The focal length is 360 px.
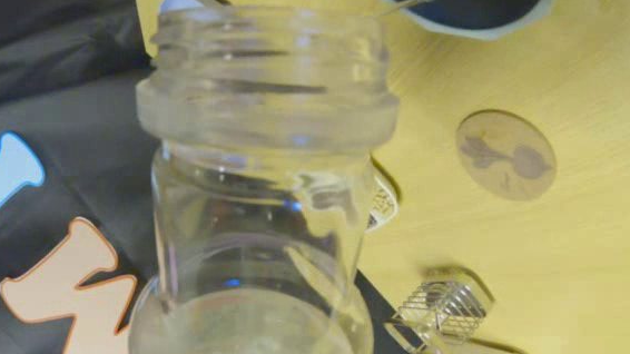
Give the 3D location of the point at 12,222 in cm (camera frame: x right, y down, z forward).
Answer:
(-67.2, 9.7, 60.8)

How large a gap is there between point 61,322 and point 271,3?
795 millimetres

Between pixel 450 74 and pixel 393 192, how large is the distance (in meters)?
0.19

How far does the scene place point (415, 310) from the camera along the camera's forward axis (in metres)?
0.42

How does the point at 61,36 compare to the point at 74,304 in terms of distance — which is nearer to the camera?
the point at 74,304

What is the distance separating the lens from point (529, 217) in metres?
0.28

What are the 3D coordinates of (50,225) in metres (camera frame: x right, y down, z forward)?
(-0.569, 0.108, 0.635)

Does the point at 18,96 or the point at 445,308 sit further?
the point at 18,96

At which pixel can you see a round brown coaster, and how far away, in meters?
(505, 155), 0.267 meters

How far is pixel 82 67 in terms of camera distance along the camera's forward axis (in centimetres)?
72.7

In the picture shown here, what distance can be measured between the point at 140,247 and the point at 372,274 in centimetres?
47.0

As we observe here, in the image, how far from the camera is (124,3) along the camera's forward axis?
2.527 feet

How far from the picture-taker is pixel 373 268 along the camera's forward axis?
0.61m

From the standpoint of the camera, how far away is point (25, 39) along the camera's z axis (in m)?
0.68

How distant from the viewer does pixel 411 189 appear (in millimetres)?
391

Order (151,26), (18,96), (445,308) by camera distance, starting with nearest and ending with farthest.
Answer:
1. (445,308)
2. (151,26)
3. (18,96)

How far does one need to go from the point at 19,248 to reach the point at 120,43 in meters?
0.62

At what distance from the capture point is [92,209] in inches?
26.40
